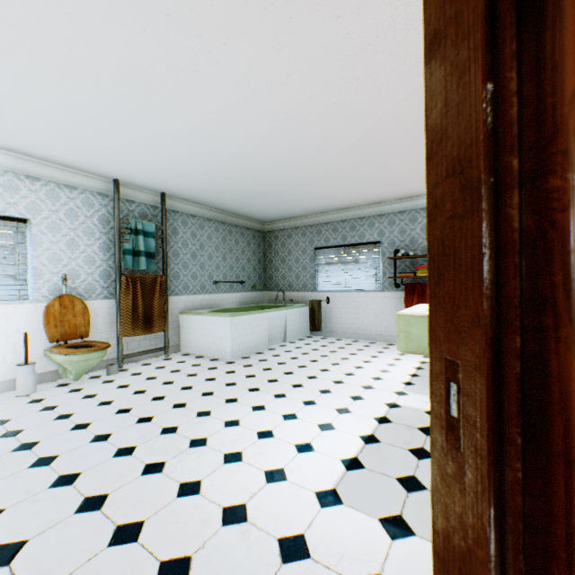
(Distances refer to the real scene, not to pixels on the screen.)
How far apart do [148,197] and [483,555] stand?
20.3ft

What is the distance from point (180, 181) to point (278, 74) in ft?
10.2

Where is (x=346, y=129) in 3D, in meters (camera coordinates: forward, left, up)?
(3.46, -0.71, 1.90)

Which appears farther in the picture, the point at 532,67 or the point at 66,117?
the point at 66,117

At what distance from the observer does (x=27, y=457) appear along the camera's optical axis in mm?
2311

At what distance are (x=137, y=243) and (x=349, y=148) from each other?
3895mm

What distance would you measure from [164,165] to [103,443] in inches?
147

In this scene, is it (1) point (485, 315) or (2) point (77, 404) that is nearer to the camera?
(1) point (485, 315)

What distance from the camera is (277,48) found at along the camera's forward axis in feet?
7.41

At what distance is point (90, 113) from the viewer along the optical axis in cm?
304

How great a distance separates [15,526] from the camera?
163 cm

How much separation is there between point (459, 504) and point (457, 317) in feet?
1.30

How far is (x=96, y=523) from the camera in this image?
5.41 ft

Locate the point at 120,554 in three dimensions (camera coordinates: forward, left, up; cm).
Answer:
(145, 84, -135)

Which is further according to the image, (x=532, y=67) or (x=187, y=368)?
(x=187, y=368)

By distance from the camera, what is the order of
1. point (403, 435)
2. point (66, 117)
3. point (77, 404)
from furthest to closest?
point (77, 404)
point (66, 117)
point (403, 435)

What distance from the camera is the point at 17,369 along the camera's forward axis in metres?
3.94

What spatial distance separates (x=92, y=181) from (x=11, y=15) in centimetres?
302

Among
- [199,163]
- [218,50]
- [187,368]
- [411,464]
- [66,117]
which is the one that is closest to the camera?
[411,464]

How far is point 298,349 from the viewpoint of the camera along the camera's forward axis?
6.01m

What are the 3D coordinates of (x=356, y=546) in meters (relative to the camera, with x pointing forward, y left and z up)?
(1.47, -0.35, -1.33)

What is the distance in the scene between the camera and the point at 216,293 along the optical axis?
6969 millimetres

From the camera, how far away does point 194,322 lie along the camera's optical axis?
5.84 metres
